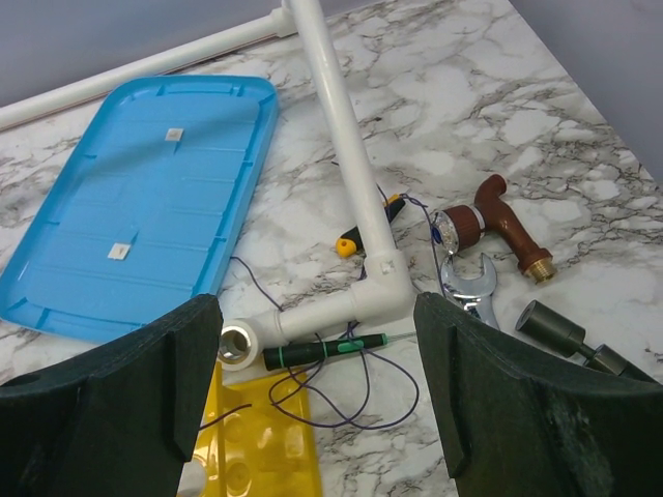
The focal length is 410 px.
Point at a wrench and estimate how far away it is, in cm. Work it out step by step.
Position in the image: (470, 294)
Edge pixels: (446, 293), (492, 291)
Size in the image = sqrt((492 - 446)**2 + (293 - 291)**2) = 46 px
Actual size ~ 3.7 cm
Depth = focal length * actual size / size in the image = 410 * 3.7 / 46 = 33.0 cm
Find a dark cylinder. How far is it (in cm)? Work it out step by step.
Position in the image: (558, 330)
Edge pixels: (543, 343), (560, 315)
Size in the image = sqrt((560 - 543)**2 + (343 - 315)**2) = 33 px
Actual size ~ 2.4 cm
Depth = focal length * actual size / size in the image = 410 * 2.4 / 33 = 29.8 cm
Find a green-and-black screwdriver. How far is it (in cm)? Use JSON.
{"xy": [320, 352], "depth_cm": 32.2}
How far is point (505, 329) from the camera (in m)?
0.324
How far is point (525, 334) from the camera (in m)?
0.316
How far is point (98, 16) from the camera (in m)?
0.482
